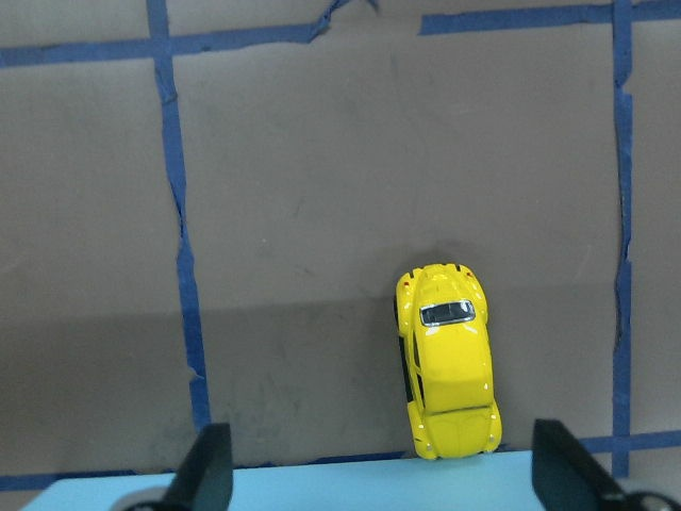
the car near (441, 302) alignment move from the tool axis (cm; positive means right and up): [+3.7, +2.7]
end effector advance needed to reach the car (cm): 8.9
